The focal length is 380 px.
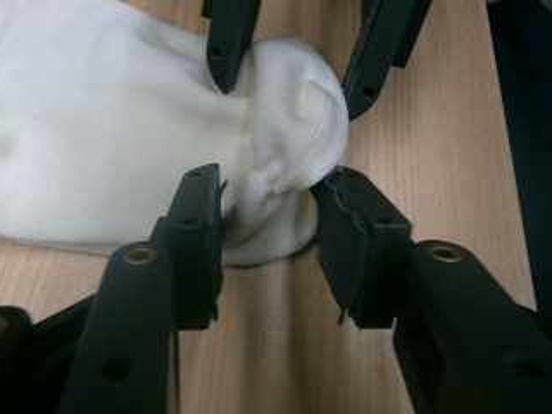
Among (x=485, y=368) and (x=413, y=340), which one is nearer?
(x=485, y=368)

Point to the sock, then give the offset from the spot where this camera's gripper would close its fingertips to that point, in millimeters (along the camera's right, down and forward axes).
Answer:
[80, 147], offset (-59, -20, -5)

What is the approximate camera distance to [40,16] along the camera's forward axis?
0.389ft

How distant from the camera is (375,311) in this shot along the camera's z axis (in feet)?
0.242

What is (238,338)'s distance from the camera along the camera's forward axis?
0.332ft

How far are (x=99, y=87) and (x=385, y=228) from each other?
9.3 centimetres

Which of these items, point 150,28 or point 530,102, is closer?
point 150,28

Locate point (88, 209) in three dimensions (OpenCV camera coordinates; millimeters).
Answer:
(-55, 1, 105)

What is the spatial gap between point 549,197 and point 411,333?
14.4 centimetres

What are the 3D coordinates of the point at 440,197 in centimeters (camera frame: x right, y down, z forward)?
(5.0, -0.3, 11.8)

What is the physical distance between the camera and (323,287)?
10.7 centimetres

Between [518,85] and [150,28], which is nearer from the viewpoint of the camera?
[150,28]

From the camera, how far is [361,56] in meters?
0.101

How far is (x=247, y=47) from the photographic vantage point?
110 mm

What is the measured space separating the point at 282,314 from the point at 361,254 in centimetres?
4.3

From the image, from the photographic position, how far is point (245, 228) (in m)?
0.093

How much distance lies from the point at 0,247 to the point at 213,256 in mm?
77

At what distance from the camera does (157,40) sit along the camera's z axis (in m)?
0.118
